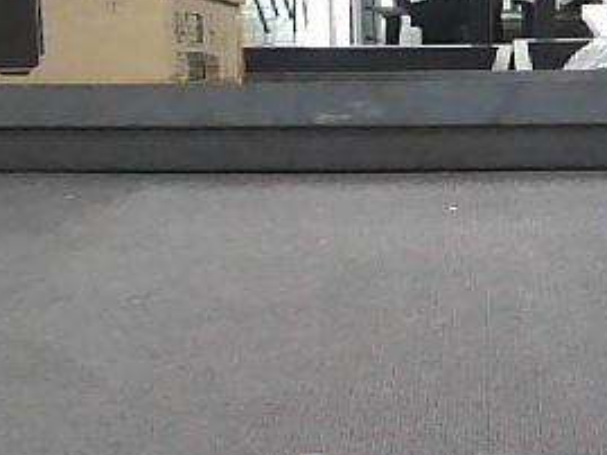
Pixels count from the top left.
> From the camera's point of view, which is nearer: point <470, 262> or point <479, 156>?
point <470, 262>
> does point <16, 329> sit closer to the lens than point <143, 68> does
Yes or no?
yes
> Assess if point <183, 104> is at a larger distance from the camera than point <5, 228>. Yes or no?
yes
